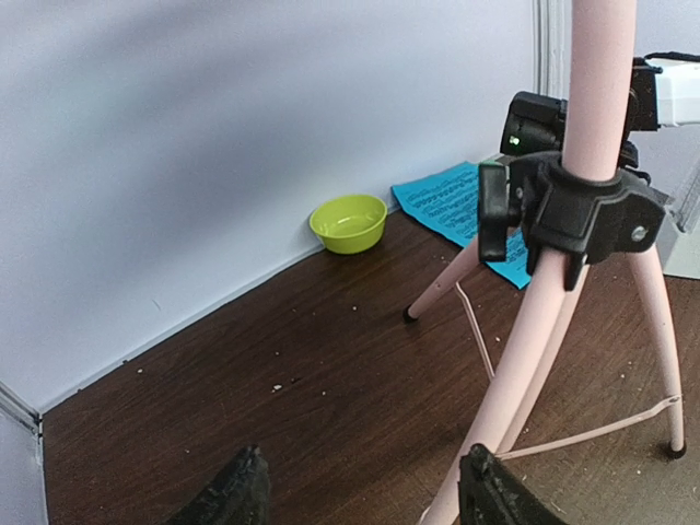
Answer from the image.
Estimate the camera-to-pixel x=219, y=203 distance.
about 46.9 cm
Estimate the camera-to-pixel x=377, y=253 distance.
about 53.5 cm
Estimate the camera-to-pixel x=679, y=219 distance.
about 37.4 cm
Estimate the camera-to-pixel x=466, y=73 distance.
about 59.2 cm
